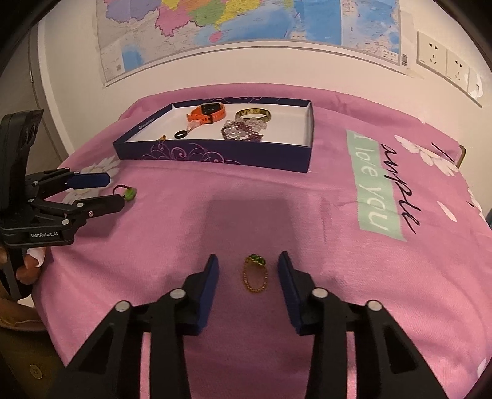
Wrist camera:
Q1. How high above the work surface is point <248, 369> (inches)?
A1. Its height is 0.0 inches.

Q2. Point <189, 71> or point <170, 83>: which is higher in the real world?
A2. Point <189, 71> is higher.

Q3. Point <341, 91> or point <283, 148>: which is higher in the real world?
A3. It's point <341, 91>.

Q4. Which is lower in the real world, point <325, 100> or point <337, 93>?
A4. It's point <325, 100>.

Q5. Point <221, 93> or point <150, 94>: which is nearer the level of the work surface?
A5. It's point <221, 93>.

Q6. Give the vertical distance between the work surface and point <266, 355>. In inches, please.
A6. It's 0.0 inches up.

